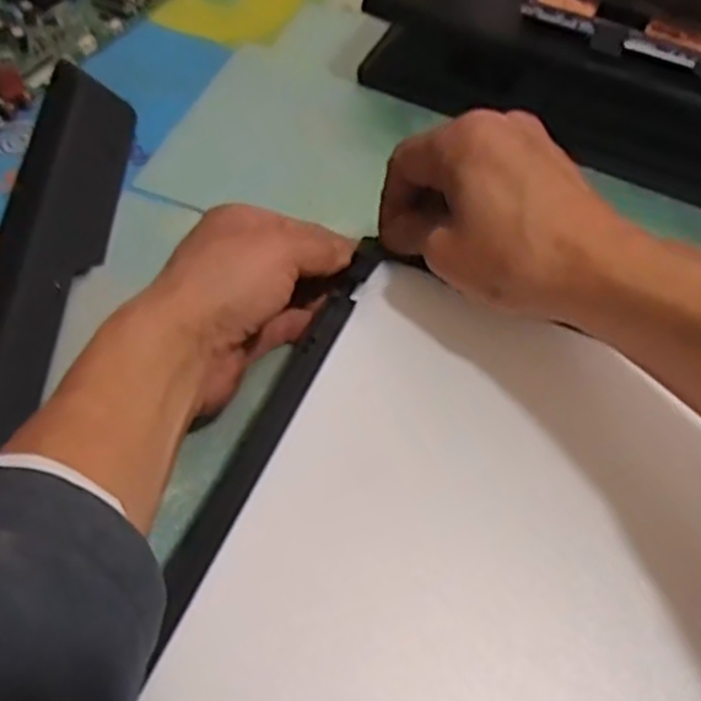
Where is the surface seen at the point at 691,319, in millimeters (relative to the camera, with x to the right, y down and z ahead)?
(117, -10, 276)

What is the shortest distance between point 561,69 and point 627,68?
3.8 cm

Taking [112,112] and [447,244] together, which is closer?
[447,244]

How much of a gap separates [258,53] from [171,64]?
0.213ft

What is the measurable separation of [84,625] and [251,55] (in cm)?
46.4

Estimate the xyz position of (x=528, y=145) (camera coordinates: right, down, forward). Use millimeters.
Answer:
(74, -85, 337)

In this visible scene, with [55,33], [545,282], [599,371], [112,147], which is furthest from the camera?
[55,33]

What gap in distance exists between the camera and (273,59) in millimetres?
574

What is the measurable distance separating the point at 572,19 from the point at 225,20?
9.90 inches

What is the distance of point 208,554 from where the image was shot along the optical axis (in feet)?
0.981

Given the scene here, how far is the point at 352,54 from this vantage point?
1.890ft

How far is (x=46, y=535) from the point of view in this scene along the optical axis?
8.61 inches

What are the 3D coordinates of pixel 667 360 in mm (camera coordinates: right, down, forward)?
(116, 4, 294)

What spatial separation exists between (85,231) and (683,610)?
1.169ft

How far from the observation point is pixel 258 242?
1.158 feet

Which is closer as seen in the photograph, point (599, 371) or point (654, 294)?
point (654, 294)

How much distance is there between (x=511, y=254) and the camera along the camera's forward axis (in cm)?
32.3

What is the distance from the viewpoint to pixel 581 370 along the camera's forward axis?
0.370m

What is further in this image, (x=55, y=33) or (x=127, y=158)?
(x=55, y=33)

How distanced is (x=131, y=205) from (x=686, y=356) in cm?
32.1

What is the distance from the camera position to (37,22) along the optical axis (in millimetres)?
554

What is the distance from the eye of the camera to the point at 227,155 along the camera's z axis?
0.509 meters

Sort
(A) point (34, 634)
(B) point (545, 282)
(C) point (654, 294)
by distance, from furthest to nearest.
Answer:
(B) point (545, 282)
(C) point (654, 294)
(A) point (34, 634)
